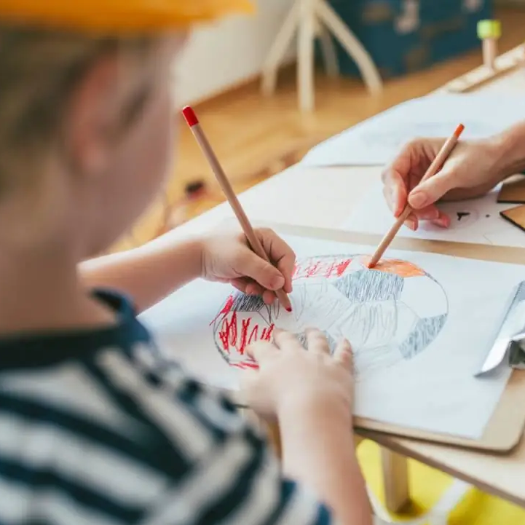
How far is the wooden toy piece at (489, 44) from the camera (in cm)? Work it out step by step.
Edge pixels: (489, 19), (489, 69)
Real span ~ 7.8 cm
Apparent span = 69 - 19 = 50 px
Focal length ~ 770 px
Depth = focal length * real span / apparent span = 770 * 7.8 / 50 = 120.1 cm
